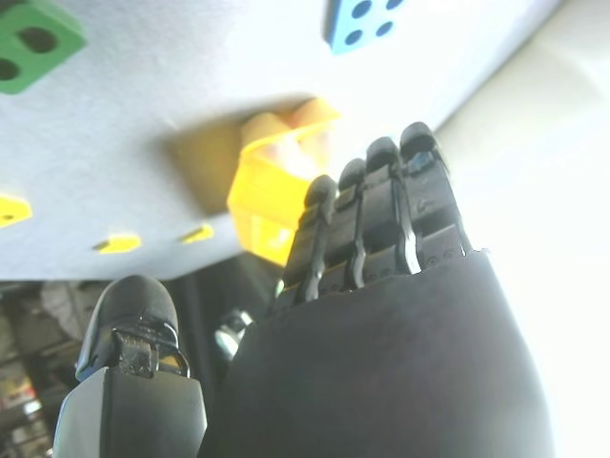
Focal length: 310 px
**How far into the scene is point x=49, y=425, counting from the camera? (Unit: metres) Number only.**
1.109

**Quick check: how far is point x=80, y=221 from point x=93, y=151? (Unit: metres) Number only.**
0.115

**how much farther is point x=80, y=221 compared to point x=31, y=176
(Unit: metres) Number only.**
0.086

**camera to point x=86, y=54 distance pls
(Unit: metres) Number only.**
0.131

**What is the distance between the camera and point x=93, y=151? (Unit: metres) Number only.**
0.194

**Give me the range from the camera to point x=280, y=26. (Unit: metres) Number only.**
0.166

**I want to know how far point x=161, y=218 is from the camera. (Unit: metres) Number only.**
0.353

